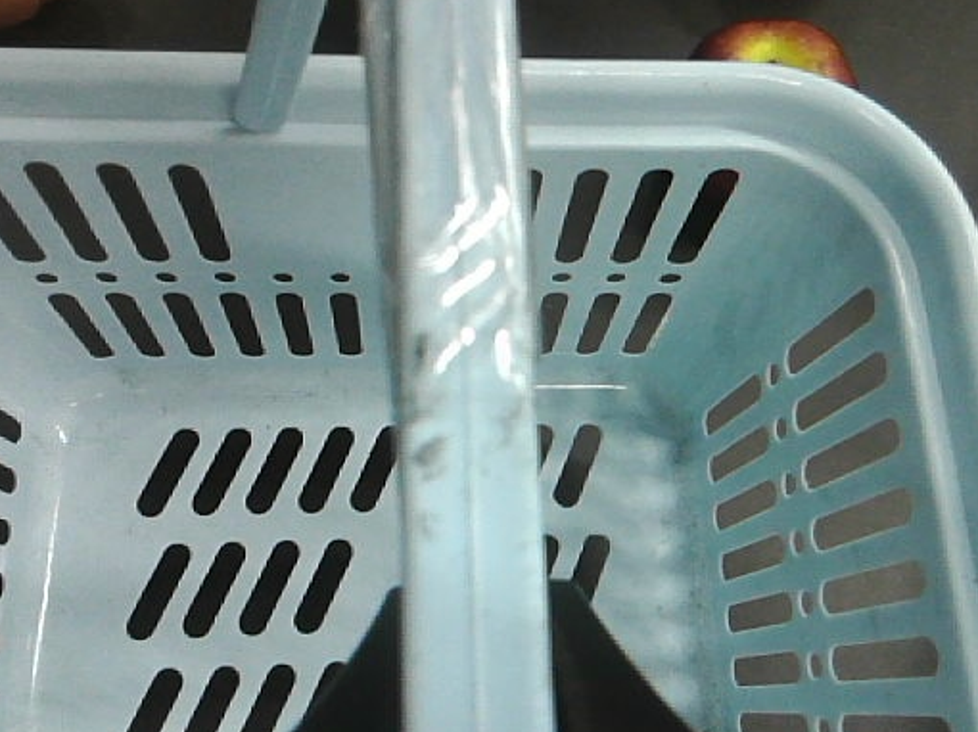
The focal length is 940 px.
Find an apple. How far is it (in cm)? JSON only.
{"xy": [794, 43], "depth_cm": 38.9}
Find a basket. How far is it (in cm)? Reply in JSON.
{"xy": [146, 516], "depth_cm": 33.8}
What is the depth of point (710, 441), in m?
0.326
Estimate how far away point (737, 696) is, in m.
0.300
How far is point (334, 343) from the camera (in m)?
0.327
